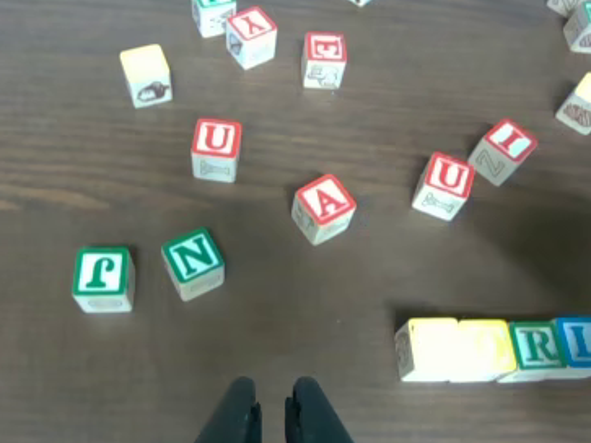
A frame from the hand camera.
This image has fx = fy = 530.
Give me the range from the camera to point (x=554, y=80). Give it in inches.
roughly 18.0 inches
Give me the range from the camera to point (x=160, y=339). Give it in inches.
roughly 12.4 inches
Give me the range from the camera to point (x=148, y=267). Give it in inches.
roughly 13.2 inches
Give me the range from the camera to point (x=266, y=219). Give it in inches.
roughly 14.3 inches
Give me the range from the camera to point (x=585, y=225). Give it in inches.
roughly 15.4 inches
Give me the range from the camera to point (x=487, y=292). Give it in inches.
roughly 14.0 inches
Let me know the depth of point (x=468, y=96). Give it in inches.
roughly 17.2 inches
